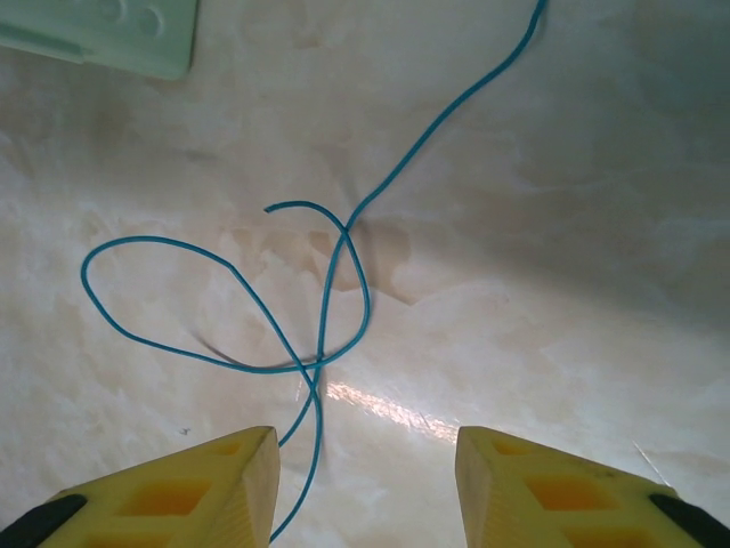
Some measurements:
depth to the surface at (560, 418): 13.7 centimetres
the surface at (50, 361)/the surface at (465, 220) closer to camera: The surface at (465, 220)
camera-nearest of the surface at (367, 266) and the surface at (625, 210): The surface at (625, 210)
